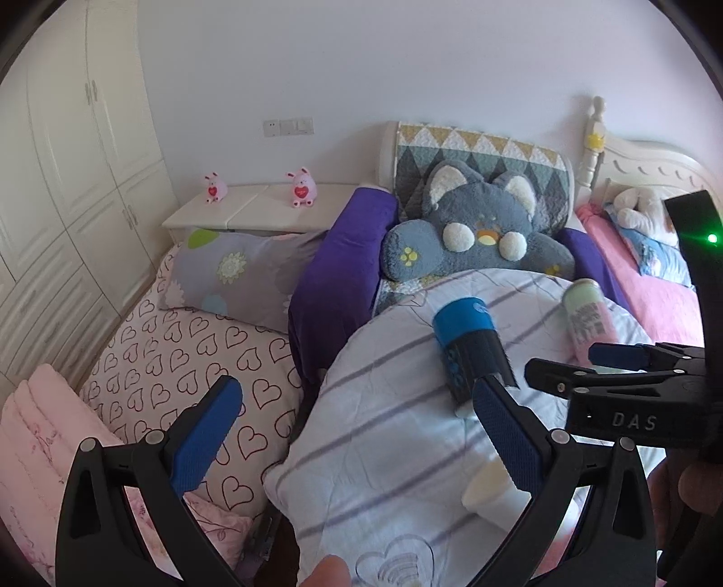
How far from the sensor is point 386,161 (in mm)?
910

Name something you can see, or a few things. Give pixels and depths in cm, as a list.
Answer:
- heart-pattern bed (180, 356): 82.1 cm
- cup (490, 494): 15.2 cm

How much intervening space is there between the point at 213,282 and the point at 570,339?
3.367 feet

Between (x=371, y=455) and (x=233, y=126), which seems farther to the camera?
(x=233, y=126)

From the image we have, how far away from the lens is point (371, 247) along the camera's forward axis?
29.23 inches

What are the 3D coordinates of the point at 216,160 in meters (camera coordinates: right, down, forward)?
(-0.779, -0.769, 1.290)

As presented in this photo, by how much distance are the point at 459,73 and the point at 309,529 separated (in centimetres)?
128.3

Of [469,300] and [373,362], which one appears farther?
[373,362]

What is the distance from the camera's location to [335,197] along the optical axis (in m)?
1.16

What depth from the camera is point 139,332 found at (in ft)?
2.97

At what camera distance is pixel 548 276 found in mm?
390

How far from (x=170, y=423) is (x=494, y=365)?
0.87m

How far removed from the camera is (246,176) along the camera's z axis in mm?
1325

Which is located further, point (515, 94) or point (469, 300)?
point (515, 94)

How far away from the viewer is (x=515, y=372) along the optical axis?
275 mm

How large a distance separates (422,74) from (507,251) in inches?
29.62

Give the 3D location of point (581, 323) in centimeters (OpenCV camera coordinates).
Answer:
(28.0, 3.2, 26.0)

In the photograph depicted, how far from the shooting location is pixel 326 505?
193mm
